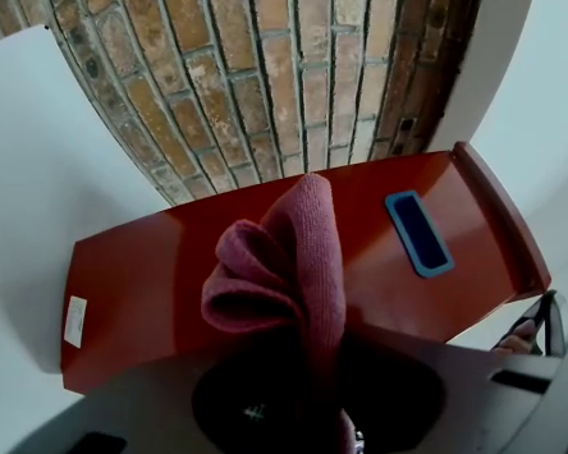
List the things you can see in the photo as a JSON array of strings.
["brick surface", "reddish-brown panel", "folded maroon cloth", "blue-rimmed rounded rectangular piece", "small white label", "white walls", "dark gripper"]

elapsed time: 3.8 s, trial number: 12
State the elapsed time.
The elapsed time is 3.8 s.

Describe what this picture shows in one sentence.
A dark gripper holds a folded maroon cloth in front of a glossy reddish-brown panel, with a brick surface and white walls around it.

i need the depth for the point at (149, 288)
5.8 inches

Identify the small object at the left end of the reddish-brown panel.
A small white label

